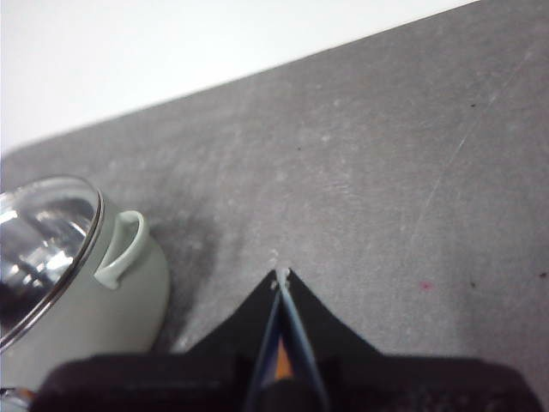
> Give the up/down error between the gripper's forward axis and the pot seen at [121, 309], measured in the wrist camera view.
Jog 13.5 centimetres down.
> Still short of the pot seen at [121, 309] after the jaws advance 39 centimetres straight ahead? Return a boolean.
false
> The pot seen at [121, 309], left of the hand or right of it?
Looks like left.
